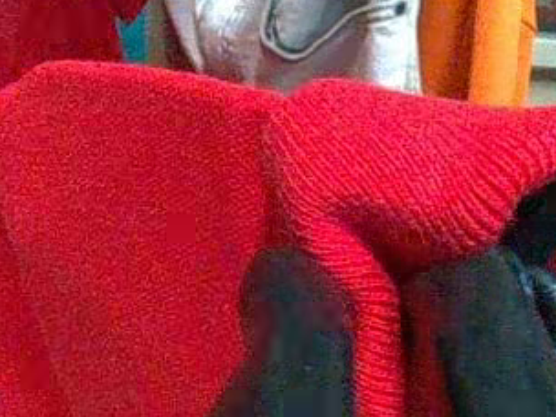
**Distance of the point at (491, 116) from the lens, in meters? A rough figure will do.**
0.10m

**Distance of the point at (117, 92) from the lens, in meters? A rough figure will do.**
0.15m

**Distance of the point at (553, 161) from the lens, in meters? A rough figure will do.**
0.09m

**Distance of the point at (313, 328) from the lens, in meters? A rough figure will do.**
0.08m

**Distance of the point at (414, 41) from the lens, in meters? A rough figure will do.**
0.40m

